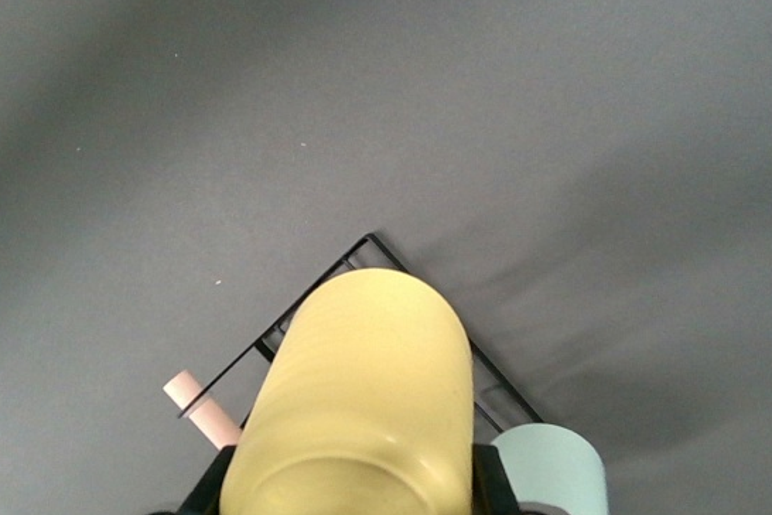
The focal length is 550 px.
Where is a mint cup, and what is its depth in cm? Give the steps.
Location: (556, 471)
Endpoints: (494, 441), (607, 501)
Size in pixels = √((607 - 494)² + (501 - 441)²) = 128 px
Physical size ≈ 7.1 cm
Depth = focal length × physical size / size in pixels = 550 × 7.1 / 128 = 30.5 cm
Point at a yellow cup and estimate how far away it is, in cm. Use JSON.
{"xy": [354, 437], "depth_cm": 12.2}
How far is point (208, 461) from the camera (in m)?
0.481
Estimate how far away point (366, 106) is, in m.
0.369
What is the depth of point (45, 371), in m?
0.487
